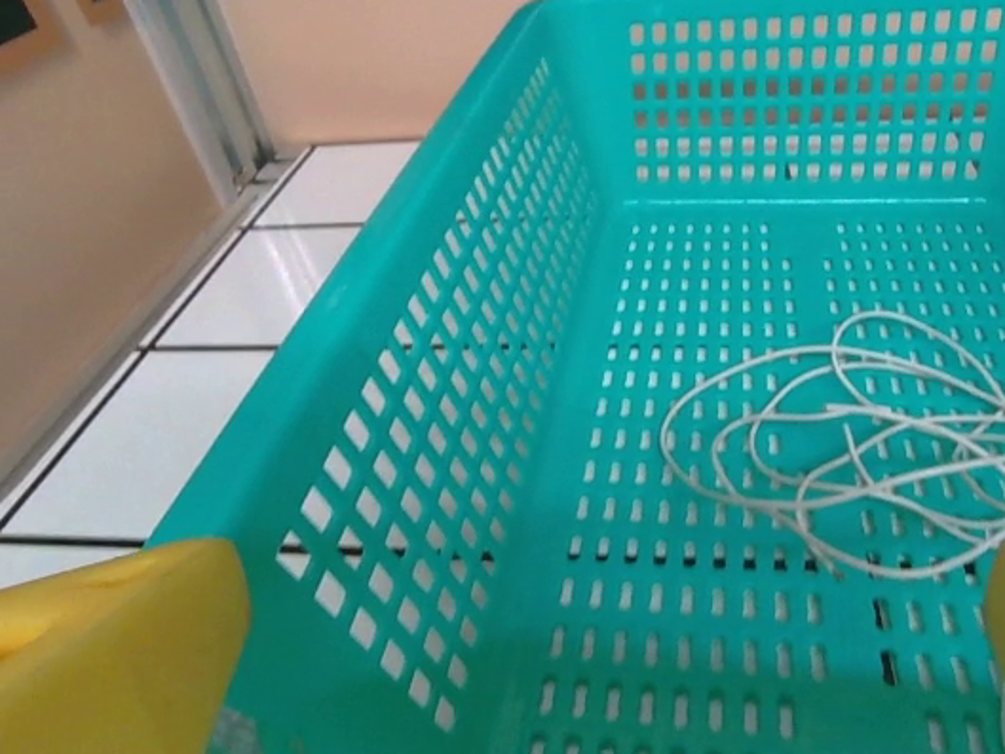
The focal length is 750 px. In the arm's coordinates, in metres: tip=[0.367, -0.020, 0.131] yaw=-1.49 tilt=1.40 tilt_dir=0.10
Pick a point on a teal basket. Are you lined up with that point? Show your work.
Teal basket: pixel (568, 225)
Spot straight below the gripper: below the image
Gap right in the image ~ -0.026 m
Gap up in the image ~ 0.230 m
Image right, in the arm's axes = (cos(yaw), sin(yaw)) = (cos(-1.49), sin(-1.49)) = (0.081, -0.997)
Image up, in the arm's axes = (-sin(yaw), cos(yaw)) = (0.997, 0.081)
Move = gap right * image right + gap up * image up = -0.026 * (0.081, -0.997) + 0.230 * (0.997, 0.081) = (0.227, 0.045) m
New position = tip + move = (0.367, -0.020) + (0.227, 0.045) = (0.594, 0.025) m
Distance to move = sqrt(0.227**2 + 0.045**2) = 0.231 m
Lined up (within 0.02 m)? 0.231 >= 0.02, so no
